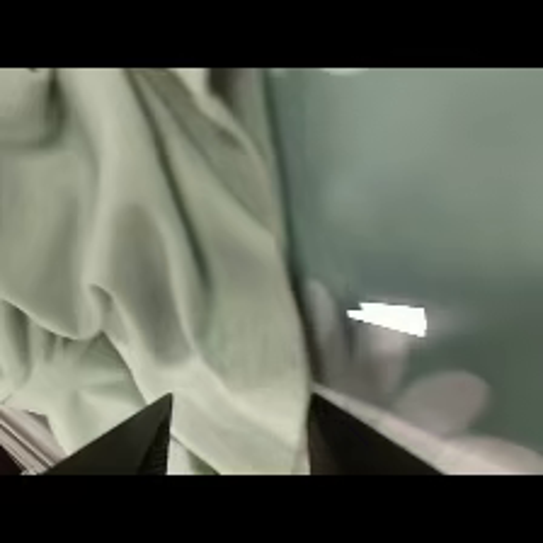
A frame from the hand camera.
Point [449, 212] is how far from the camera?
The camera is 11.6 cm from point [449, 212].
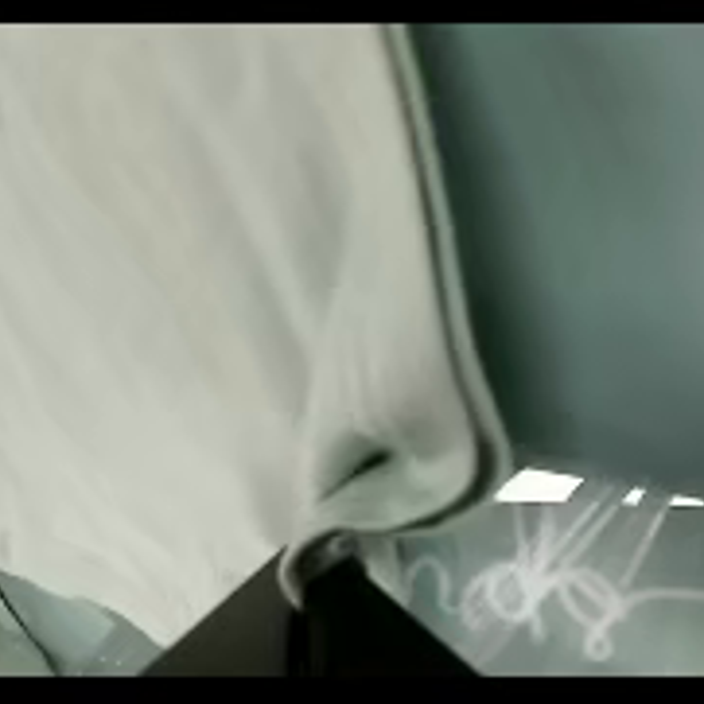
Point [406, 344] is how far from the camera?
The camera is 15.6 cm from point [406, 344].
